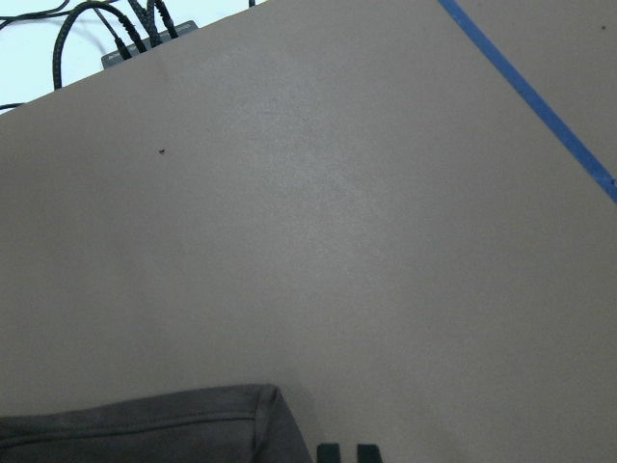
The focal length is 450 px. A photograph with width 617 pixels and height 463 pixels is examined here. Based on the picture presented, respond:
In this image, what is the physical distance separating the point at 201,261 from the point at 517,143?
19.7 centimetres

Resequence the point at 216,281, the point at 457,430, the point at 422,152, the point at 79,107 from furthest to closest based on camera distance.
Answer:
the point at 79,107 → the point at 422,152 → the point at 216,281 → the point at 457,430

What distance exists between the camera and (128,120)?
11.09 inches

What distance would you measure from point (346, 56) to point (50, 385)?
25.7 cm

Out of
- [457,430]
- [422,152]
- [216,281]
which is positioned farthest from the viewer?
[422,152]

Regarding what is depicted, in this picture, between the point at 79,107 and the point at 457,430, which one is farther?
the point at 79,107

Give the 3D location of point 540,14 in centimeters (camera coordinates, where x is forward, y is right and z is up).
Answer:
(30.2, 15.7, 14.6)

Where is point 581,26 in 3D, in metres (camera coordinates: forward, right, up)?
(0.297, 0.182, 0.136)

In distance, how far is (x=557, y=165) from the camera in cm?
25.9

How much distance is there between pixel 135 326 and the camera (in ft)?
0.762

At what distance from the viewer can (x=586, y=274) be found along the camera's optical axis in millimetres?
234

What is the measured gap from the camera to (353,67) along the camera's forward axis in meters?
0.291

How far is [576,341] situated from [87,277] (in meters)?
0.257

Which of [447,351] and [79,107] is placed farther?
[79,107]

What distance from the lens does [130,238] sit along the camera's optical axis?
251 millimetres

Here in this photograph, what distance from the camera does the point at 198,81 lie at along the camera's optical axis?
0.291 m

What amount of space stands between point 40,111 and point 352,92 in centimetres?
20.1

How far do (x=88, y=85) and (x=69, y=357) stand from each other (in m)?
0.175

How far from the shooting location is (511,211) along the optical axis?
24.9cm

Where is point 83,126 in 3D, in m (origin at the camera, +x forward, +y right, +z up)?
(0.281, -0.143, 0.065)

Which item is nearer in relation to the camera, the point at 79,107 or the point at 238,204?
the point at 238,204

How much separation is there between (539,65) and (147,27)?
278 millimetres

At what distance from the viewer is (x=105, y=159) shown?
0.890ft
